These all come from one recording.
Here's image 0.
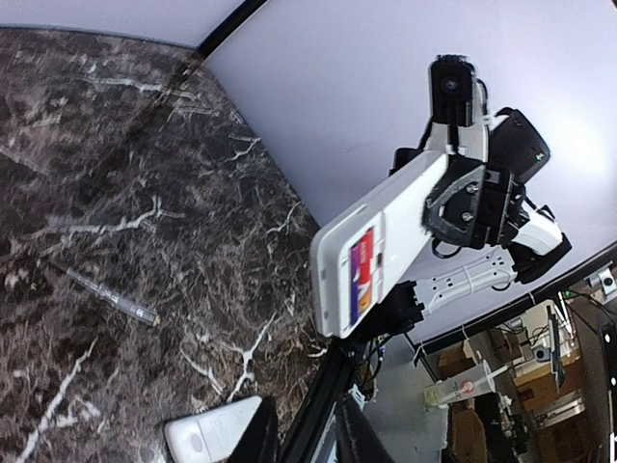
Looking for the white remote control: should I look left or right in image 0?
left
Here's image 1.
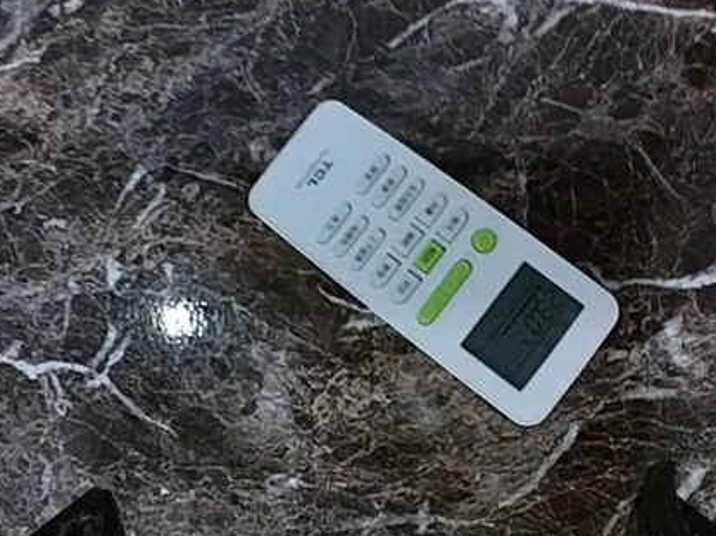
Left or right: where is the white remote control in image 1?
right
